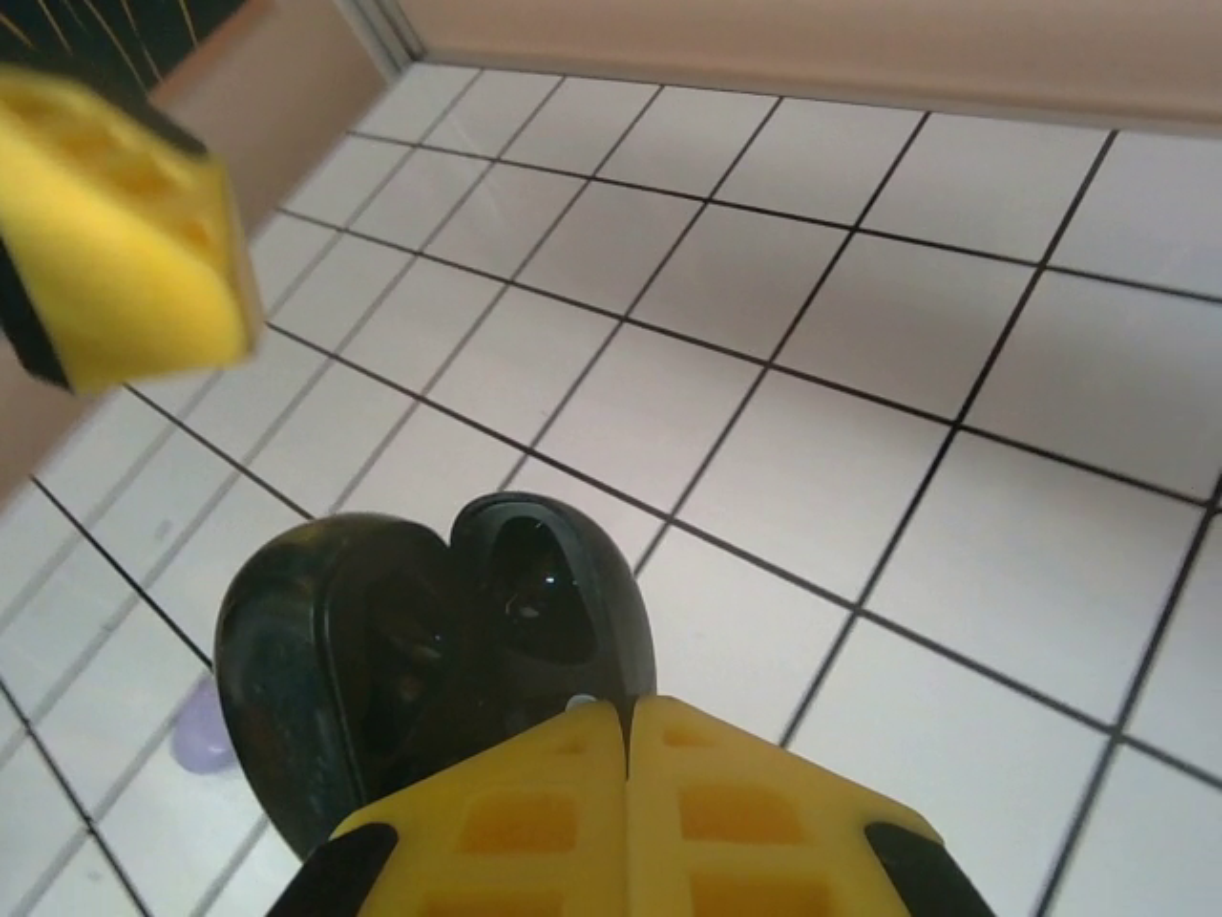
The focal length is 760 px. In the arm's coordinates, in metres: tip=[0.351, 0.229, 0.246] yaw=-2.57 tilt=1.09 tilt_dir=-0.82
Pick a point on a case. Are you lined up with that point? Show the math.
Case: at (411, 660)
Going straight down, the gripper lands at: (834, 898)
Offset right in the image: about -0.019 m
Offset up in the image: about 0.006 m
Image right, in the arm's axes = (cos(yaw), sin(yaw)) = (cos(-2.57), sin(-2.57)) = (-0.841, -0.541)
Image up, in the arm's axes = (-sin(yaw), cos(yaw)) = (0.541, -0.841)
Move = offset right * image right + offset up * image up = -0.019 * (-0.841, -0.541) + 0.006 * (0.541, -0.841) = (0.019, 0.005) m
New position = tip + move = (0.351, 0.229) + (0.019, 0.005) = (0.370, 0.234) m
Length of the move = sqrt(0.019^2 + 0.005^2) = 0.01965 m
Lined up (within 0.02 m)? 0.01965 < 0.02, so yes
